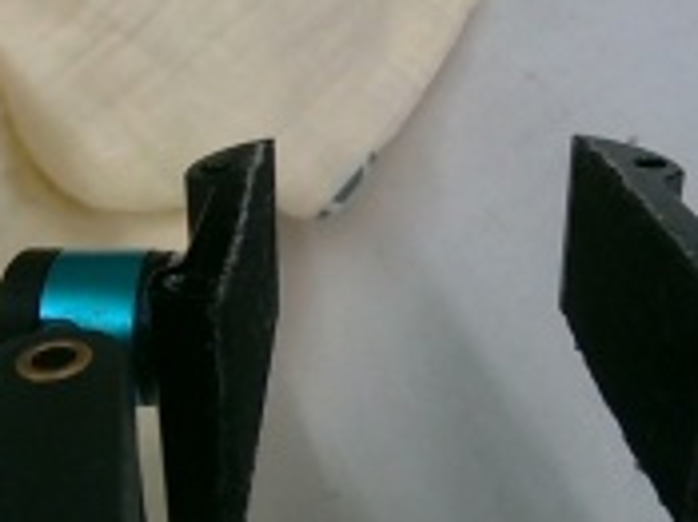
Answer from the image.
sensor-to-spot at pixel 37,33 distance ... 16.8 centimeters
the spot at pixel 129,376 observed depth ... 6.6 centimeters
depth at the spot at pixel 305,468 ... 15.4 centimeters
the spot at pixel 604,284 z-depth ... 9.2 centimeters
larger camera distance the spot at pixel 664,352 or the spot at pixel 109,81 ... the spot at pixel 109,81
depth to the spot at pixel 508,189 ... 17.4 centimeters
the spot at pixel 604,284 to the spot at pixel 664,352 dist ... 1.4 centimeters
estimated 3D distance, the spot at pixel 37,33 to the spot at pixel 508,189 ... 9.9 centimeters
